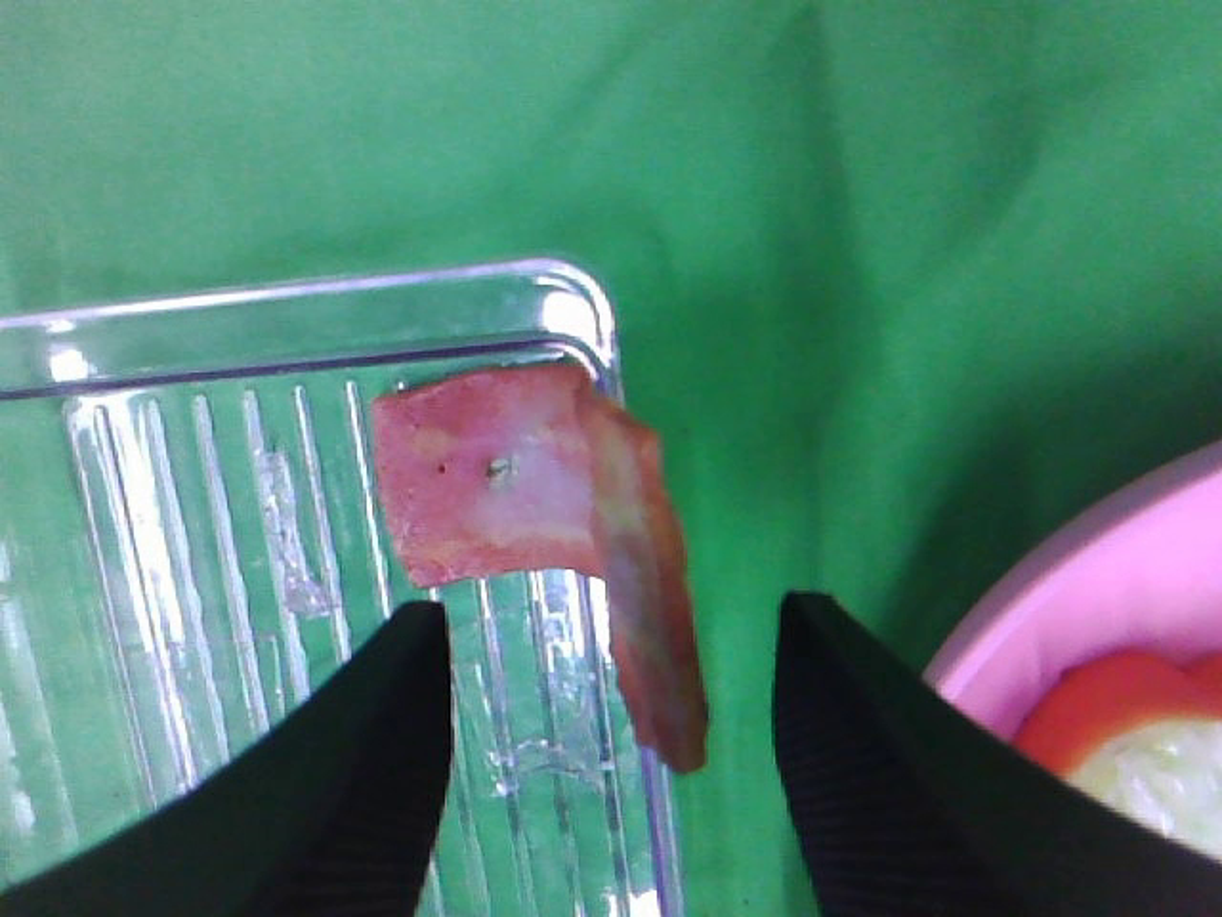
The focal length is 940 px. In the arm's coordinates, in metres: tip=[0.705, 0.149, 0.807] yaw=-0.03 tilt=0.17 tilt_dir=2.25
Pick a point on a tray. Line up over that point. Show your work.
Tray: pixel (197, 564)
Going straight down, the gripper lands at: (606, 664)
Error right in the image ≈ -0.097 m
Error up in the image ≈ -0.023 m, ignoring height (the point only appears above the landing spot because of the viewpoint)
Image right, in the arm's axes = (cos(yaw), sin(yaw)) = (cos(-0.03), sin(-0.03)) = (1.000, -0.030)
Image up, in the arm's axes = (-sin(yaw), cos(yaw)) = (0.030, 1.000)
Move = error right · image right + error up · image up = -0.097 · (1.000, -0.030) + (-0.023) · (0.030, 1.000) = (-0.098, -0.020) m
Target = tip + move = (0.705, 0.149) + (-0.098, -0.020) = (0.607, 0.129) m
Length of the move = √((-0.098)² + (-0.020)²) = 0.100 m
Already lined up (within 0.02 m)? 0.100 ≥ 0.02, so no
